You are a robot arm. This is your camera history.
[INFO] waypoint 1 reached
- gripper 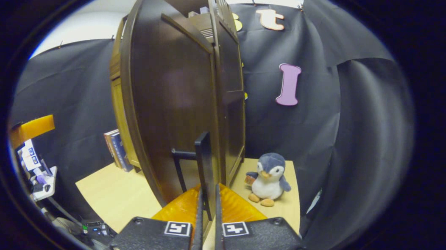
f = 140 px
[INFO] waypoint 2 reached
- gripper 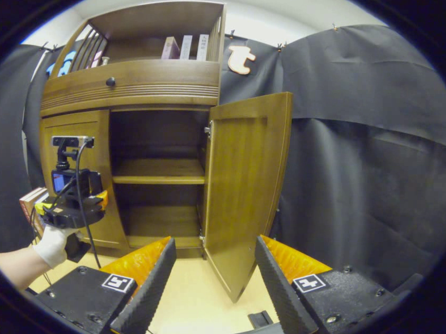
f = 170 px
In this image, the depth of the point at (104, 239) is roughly 16.1 inches.
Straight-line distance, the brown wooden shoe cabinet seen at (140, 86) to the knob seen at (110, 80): 3.2 inches.
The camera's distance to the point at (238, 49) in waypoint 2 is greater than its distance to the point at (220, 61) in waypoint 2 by 19.6 inches.
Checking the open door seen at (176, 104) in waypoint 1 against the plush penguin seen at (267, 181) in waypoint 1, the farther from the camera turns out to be the plush penguin.
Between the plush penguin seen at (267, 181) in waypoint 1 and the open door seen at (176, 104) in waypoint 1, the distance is 15.5 inches.
